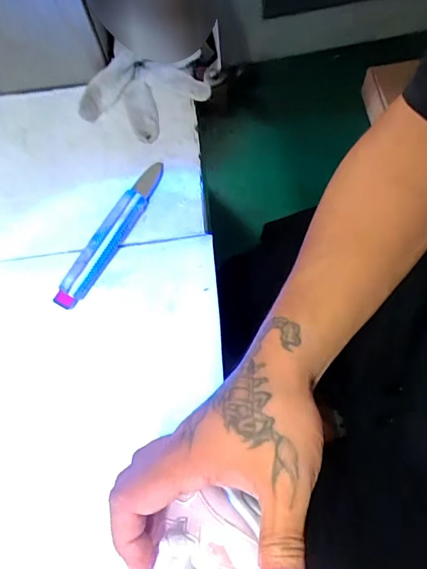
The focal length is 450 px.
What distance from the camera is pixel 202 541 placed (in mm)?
262

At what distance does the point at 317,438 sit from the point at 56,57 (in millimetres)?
423

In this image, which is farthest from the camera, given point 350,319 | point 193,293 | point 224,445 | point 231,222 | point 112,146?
point 231,222

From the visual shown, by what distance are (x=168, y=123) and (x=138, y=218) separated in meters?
0.109

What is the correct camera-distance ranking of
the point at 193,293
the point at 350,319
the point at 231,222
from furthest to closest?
the point at 231,222, the point at 193,293, the point at 350,319

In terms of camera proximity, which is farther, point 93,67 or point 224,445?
point 93,67

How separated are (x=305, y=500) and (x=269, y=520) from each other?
23 mm

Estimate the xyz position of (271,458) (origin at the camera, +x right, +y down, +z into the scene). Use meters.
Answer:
(0.032, 0.095, 0.243)

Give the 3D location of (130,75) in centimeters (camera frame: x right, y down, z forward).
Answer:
(-8.3, -20.8, 44.5)

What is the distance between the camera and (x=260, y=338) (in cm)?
29.0

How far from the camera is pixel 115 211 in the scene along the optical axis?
424mm

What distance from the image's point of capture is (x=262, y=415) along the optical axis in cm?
25.4

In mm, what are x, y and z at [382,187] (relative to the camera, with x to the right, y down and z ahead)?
(113, -65, 298)

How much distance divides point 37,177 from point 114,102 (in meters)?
0.109

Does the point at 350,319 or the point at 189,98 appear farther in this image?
the point at 189,98

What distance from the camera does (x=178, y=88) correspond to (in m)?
0.458

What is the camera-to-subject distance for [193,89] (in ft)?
1.525

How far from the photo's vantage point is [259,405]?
0.844 feet

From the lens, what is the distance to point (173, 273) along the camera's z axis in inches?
16.59

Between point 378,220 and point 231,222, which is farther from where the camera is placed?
point 231,222

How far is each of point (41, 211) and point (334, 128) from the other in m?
1.060

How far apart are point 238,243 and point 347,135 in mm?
475

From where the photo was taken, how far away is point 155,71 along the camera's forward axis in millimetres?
453
